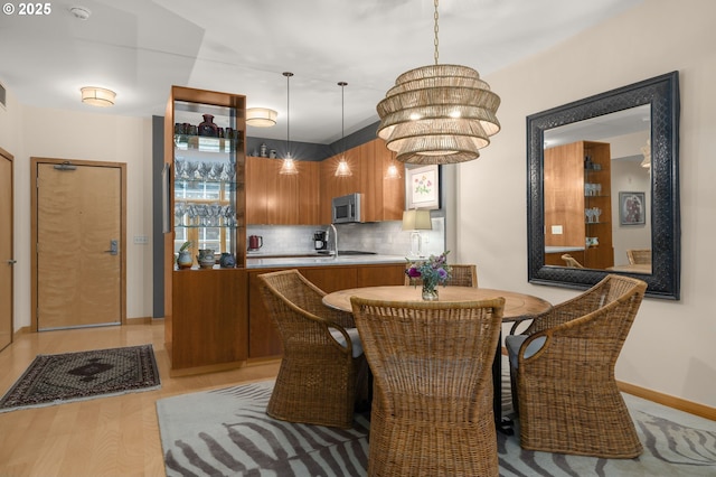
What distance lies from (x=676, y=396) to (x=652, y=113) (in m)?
1.86

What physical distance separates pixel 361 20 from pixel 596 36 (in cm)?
175

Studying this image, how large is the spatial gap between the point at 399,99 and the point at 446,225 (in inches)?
103

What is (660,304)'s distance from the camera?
294 centimetres

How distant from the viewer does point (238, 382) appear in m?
3.42

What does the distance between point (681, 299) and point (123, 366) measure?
14.0 ft

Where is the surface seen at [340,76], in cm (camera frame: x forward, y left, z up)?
(427, 17, 157)

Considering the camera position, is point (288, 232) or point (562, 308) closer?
point (562, 308)

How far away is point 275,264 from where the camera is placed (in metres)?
3.86

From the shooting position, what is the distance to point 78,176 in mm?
5430

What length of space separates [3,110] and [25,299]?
7.10 ft

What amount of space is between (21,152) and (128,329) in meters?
2.40

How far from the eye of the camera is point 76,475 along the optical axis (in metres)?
2.10

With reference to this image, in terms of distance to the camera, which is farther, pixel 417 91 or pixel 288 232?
pixel 288 232

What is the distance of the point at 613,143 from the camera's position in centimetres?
321

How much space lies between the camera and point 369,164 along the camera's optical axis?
5.40m

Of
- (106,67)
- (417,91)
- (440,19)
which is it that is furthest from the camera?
(106,67)

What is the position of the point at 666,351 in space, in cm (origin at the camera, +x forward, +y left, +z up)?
(292, -204, -75)

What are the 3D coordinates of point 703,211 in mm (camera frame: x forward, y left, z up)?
(2680, -2103, 167)

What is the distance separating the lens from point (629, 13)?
3045 mm

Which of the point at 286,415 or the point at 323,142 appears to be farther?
the point at 323,142

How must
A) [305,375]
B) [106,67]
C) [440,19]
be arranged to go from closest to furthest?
[305,375] < [440,19] < [106,67]

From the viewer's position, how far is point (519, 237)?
397 cm
